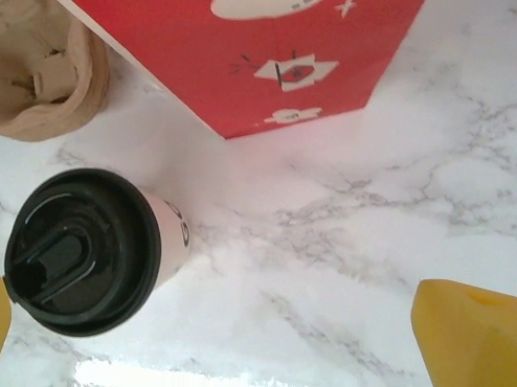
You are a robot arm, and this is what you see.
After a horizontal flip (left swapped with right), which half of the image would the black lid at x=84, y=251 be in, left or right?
right
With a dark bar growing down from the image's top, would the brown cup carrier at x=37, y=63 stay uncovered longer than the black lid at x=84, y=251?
no
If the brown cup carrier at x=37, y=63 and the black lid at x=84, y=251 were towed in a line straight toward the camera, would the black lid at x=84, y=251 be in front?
yes
